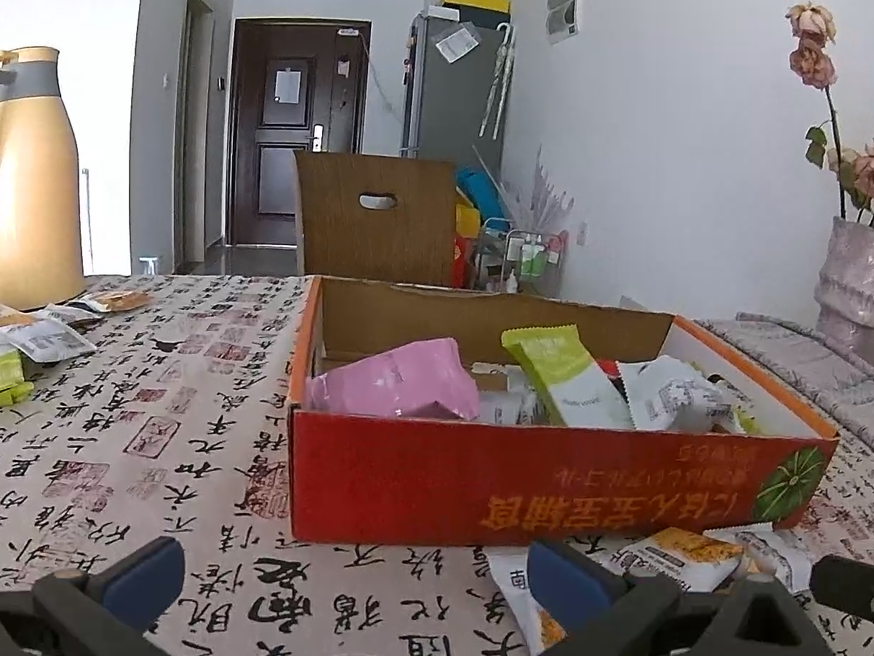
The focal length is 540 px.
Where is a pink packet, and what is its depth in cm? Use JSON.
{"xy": [417, 380], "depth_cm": 26.8}
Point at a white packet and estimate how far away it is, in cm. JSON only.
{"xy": [669, 396], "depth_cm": 23.7}
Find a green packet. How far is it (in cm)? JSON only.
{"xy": [577, 393], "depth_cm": 28.6}
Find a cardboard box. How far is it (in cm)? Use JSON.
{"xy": [369, 481], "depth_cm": 22.4}
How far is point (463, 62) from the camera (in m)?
2.524
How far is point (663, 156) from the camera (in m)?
1.246
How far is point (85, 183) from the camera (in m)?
2.325
